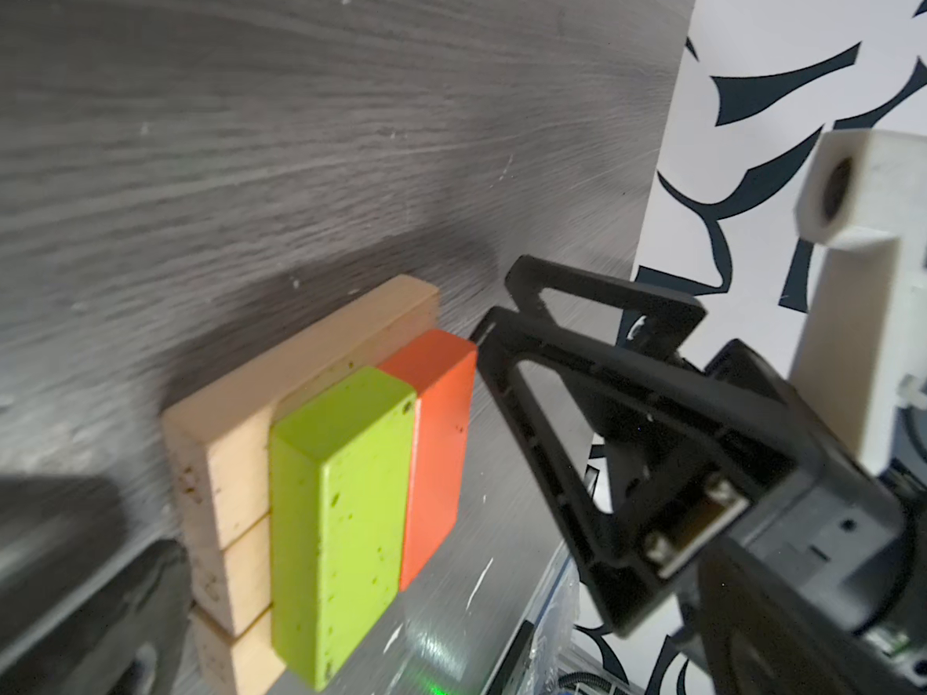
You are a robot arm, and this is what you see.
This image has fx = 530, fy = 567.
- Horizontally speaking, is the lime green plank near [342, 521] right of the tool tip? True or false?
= False.
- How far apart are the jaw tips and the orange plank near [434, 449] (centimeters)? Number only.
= 4.1
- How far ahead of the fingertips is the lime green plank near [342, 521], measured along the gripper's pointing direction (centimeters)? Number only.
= 1.1
